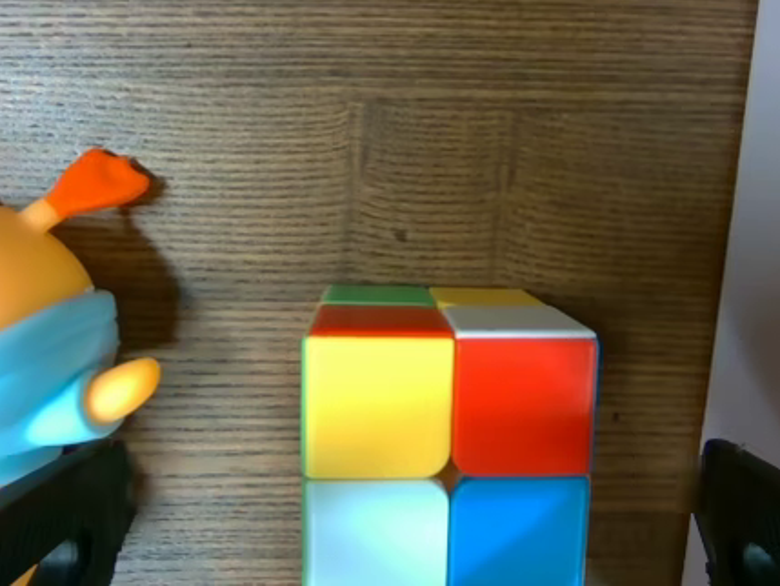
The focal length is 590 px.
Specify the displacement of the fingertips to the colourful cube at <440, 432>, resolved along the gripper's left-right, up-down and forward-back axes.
0.5 cm to the right, 0.2 cm up, 0.6 cm forward
